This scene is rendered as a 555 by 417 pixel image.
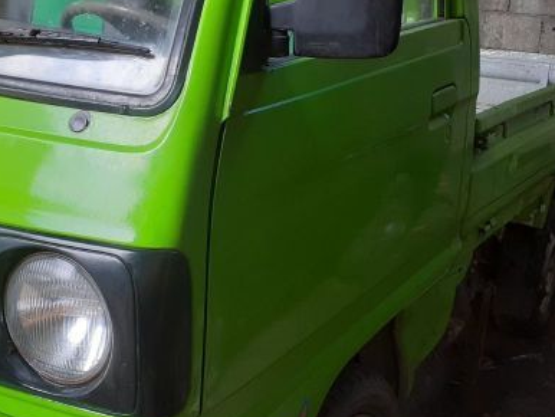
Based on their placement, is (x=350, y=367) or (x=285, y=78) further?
(x=350, y=367)

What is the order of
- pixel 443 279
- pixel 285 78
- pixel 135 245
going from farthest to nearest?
pixel 443 279, pixel 285 78, pixel 135 245

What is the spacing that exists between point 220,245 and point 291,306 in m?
0.33

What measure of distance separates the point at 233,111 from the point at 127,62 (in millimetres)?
208

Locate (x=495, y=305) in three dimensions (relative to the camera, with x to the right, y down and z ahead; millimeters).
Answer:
(919, 411, 4072)

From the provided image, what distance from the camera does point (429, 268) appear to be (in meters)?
2.58

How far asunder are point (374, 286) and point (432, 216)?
1.22ft

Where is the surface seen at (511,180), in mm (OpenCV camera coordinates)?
(777, -96, 3196)

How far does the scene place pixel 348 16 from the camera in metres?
1.63

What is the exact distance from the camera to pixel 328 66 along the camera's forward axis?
6.34 feet

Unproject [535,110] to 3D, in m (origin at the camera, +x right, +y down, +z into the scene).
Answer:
(0.91, -0.35, 3.37)

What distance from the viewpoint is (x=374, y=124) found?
212 centimetres

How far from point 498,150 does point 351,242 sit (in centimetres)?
109

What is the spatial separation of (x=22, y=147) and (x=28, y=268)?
0.68 feet

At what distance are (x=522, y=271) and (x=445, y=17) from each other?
5.60 feet

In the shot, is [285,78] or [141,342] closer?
[141,342]

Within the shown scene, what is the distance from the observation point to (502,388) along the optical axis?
3897 mm

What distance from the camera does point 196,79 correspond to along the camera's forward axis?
1.55 m

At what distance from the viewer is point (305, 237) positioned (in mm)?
1894

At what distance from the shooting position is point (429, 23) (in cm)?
245

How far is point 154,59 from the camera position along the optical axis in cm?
159

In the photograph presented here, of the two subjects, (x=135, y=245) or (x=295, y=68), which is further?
(x=295, y=68)

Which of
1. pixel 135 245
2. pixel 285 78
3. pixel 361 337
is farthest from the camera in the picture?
pixel 361 337
